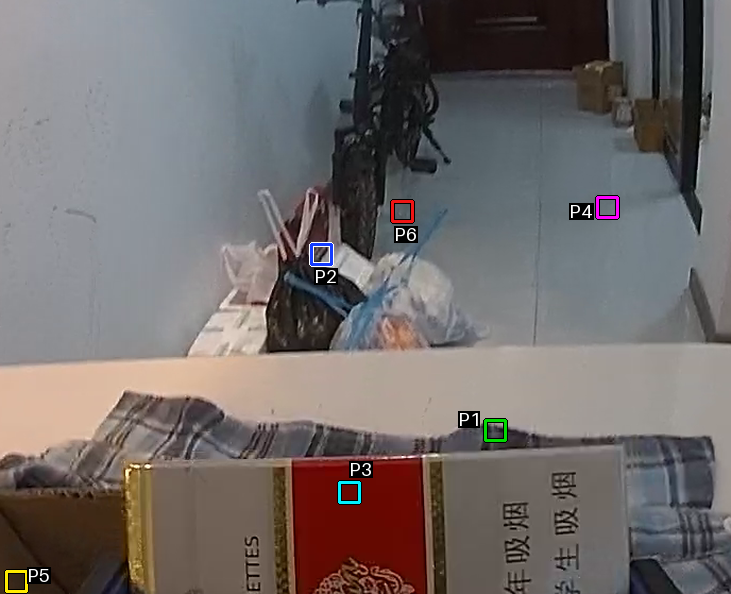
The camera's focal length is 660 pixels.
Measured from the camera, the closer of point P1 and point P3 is point P3.
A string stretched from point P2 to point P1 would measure 144 centimeters.
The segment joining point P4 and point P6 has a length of 72 centimeters.
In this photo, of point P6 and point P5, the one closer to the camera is point P5.
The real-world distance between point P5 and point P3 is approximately 20 centimeters.
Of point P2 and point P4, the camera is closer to point P2.
